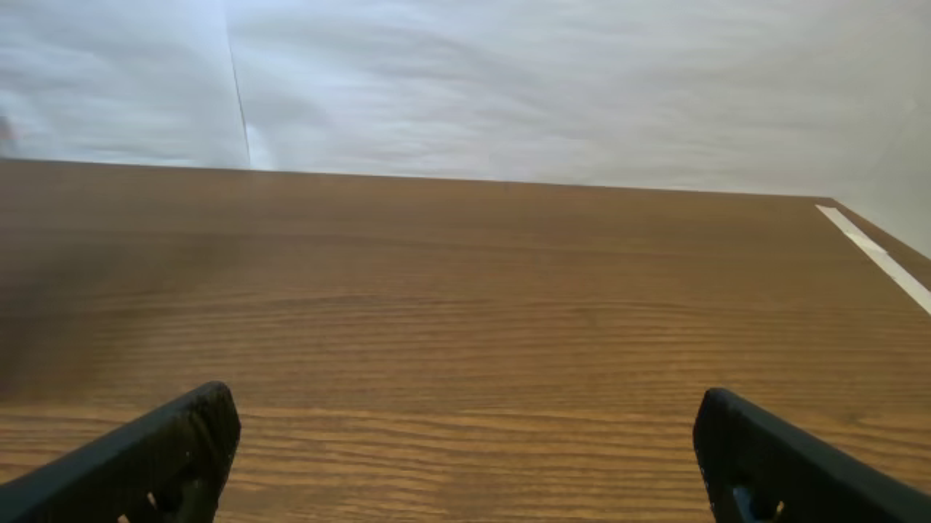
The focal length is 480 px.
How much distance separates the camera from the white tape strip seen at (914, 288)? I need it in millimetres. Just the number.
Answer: 483
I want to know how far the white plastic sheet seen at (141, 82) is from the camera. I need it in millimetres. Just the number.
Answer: 550
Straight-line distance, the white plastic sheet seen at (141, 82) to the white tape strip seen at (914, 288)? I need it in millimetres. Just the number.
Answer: 870
